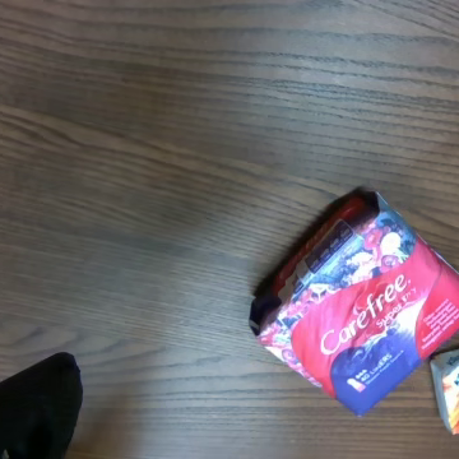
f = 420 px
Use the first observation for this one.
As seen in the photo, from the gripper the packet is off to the right.
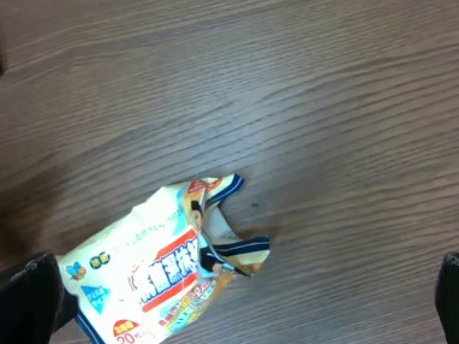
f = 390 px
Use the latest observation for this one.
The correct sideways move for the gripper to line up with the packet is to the left.
